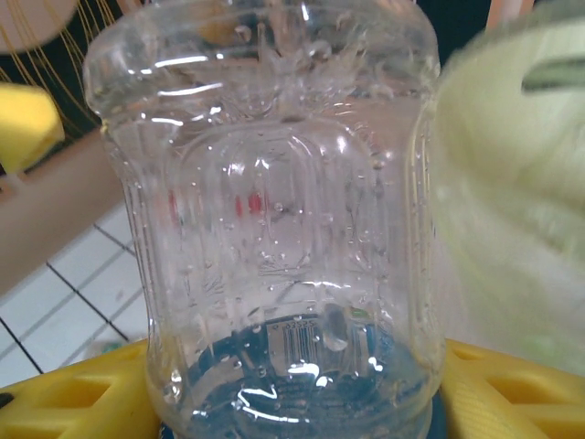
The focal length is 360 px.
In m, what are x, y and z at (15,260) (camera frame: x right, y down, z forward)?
(-0.502, 0.067, 0.649)

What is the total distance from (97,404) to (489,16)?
0.529 meters

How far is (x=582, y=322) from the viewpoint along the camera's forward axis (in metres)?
0.152

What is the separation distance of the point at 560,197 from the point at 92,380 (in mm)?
430

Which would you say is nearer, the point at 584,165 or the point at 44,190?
the point at 584,165

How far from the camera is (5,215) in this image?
2.028 feet

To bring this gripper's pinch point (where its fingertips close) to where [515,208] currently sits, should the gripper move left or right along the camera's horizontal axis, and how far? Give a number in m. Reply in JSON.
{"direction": "right", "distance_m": 0.094}

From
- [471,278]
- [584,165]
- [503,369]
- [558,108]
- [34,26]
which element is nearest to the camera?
[503,369]

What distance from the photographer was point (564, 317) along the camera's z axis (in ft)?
0.523

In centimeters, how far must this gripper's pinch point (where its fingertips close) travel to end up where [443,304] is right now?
22.1

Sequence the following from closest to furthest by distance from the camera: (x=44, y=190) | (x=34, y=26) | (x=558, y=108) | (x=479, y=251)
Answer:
(x=479, y=251) < (x=558, y=108) < (x=34, y=26) < (x=44, y=190)

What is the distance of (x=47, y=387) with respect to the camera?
6.6 centimetres

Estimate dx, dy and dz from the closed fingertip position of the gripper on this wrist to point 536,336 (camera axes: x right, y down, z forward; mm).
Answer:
(120, 22, 86)

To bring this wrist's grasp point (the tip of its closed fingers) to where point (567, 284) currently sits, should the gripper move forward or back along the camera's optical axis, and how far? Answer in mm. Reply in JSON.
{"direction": "forward", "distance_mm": 51}

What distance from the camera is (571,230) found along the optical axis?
136mm

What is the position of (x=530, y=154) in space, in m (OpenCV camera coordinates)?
(0.227, -0.066, 0.341)

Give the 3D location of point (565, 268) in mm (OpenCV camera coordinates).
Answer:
(108, 18, 141)

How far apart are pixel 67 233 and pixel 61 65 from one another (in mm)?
301

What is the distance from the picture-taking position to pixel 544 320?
6.75 inches

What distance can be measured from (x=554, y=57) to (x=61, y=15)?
27.36 inches

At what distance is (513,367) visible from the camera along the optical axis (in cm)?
7.1

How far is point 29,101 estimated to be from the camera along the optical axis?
0.209 m

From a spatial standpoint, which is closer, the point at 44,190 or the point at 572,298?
the point at 572,298

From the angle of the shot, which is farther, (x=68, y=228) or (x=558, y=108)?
(x=68, y=228)

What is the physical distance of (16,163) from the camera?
22.6 centimetres

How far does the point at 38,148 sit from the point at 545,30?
36.8 cm

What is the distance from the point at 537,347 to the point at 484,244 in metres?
0.064
